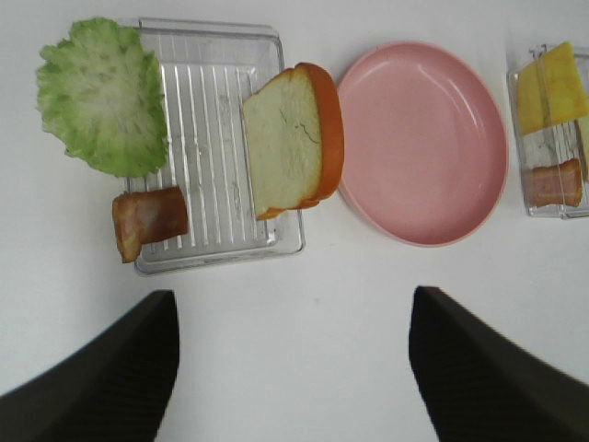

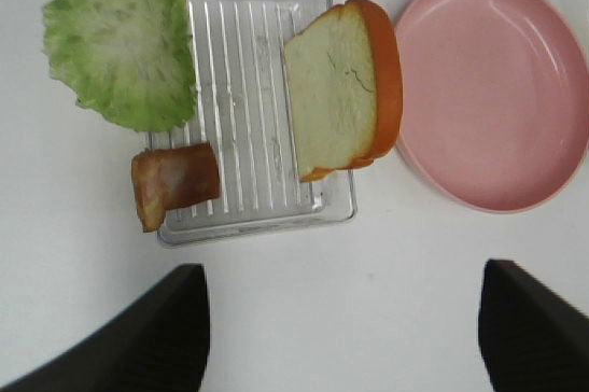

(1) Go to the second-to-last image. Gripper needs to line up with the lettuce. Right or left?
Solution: Left
